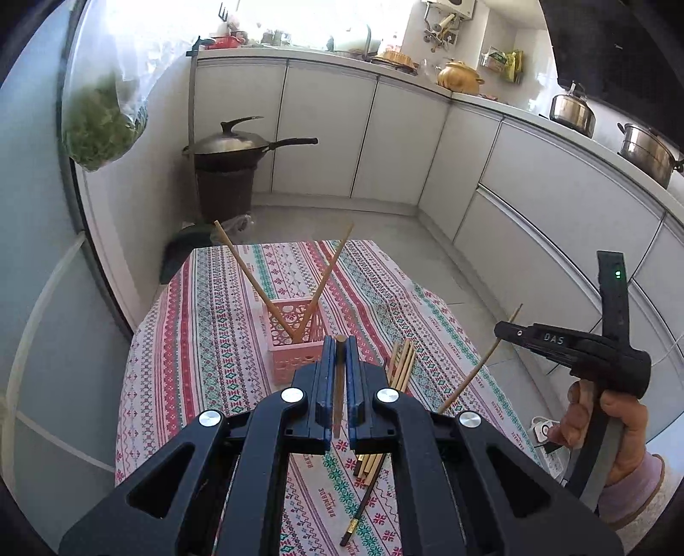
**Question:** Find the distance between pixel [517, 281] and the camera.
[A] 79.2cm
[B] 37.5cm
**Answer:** A

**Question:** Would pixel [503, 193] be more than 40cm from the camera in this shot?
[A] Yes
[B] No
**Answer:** A

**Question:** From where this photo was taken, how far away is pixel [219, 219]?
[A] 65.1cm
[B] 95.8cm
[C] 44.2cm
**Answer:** B

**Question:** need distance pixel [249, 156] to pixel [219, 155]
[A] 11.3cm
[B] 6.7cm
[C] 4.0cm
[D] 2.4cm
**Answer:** A

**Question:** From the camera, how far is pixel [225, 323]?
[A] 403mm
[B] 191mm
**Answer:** A

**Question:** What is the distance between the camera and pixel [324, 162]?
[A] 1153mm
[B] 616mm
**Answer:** A

